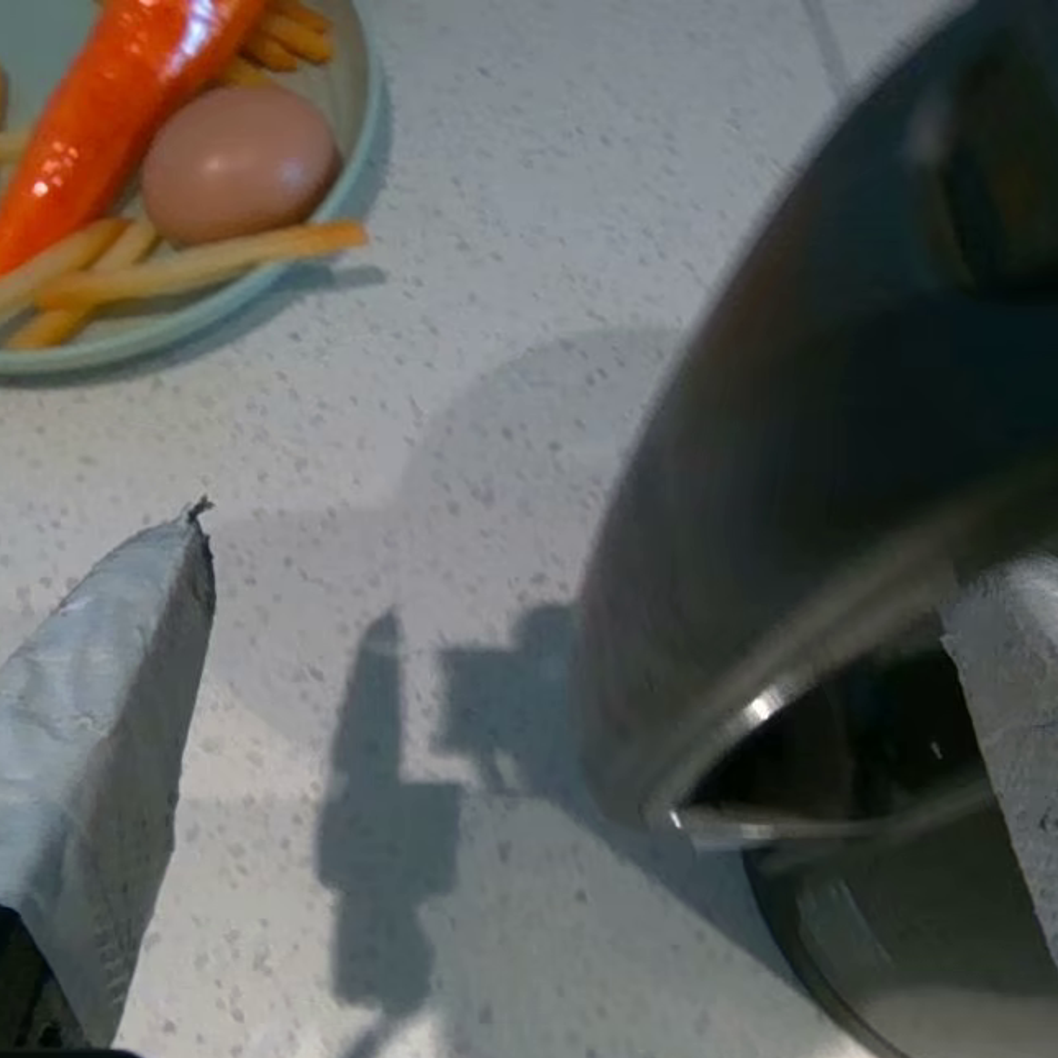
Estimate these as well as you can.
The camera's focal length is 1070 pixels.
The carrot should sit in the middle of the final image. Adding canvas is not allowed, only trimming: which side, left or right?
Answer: right
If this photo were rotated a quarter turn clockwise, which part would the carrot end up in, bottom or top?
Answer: top
